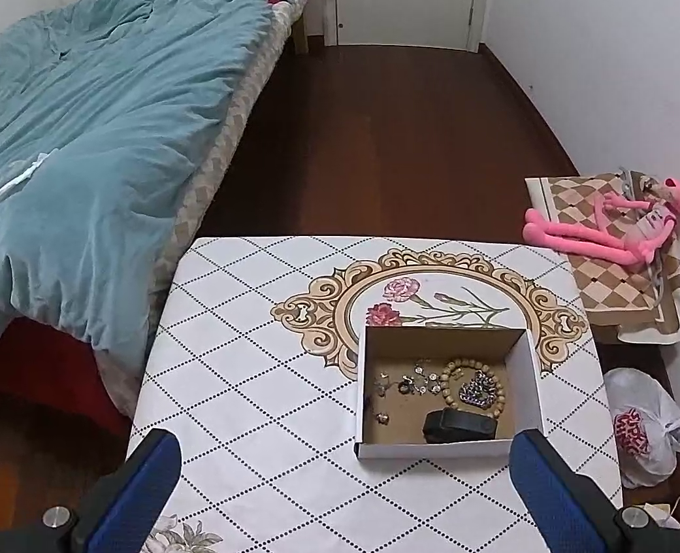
- the white cardboard box at (530, 394) vs point (413, 217) nearer camera: white cardboard box at (530, 394)
- sensor-to-patterned table at (275, 459) distance (centimetres): 38
- measured depth of the black case at (461, 427) (centimetres): 35
